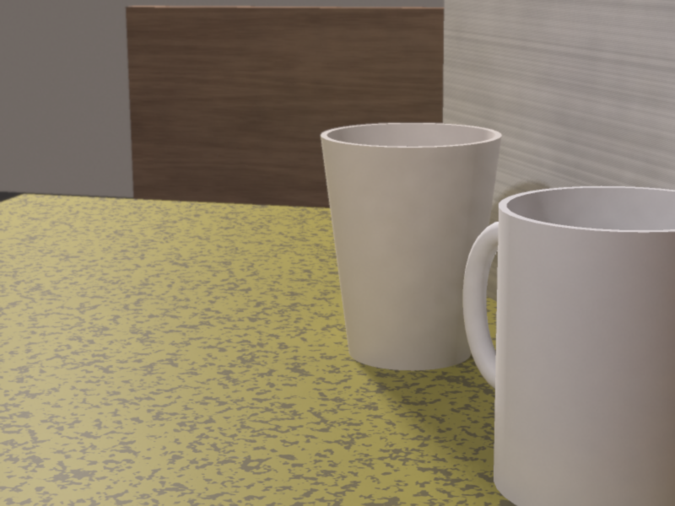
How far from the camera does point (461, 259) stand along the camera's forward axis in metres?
0.66

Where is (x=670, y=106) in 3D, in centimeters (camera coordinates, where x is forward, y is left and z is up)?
(60.6, -14.9, 6.6)

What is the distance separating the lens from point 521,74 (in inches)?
29.26

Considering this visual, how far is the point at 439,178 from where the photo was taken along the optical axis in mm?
637

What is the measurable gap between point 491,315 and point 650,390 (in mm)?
294

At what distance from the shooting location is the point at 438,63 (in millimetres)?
1284

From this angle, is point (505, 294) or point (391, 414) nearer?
point (505, 294)

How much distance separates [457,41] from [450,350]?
0.23 meters

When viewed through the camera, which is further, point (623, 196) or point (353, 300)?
point (353, 300)

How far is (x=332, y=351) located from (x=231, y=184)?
68.6 cm

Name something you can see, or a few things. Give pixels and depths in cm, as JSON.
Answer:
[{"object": "cup", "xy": [407, 235], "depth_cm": 64.5}]

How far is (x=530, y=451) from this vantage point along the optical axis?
0.50 metres

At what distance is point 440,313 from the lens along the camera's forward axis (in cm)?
66.1

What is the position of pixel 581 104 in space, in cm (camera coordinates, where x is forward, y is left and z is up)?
(68.2, -12.3, 7.5)

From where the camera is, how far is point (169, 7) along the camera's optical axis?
1346 millimetres

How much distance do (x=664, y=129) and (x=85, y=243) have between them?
481mm

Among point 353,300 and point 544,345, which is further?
point 353,300

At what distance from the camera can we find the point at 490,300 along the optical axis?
0.80 m
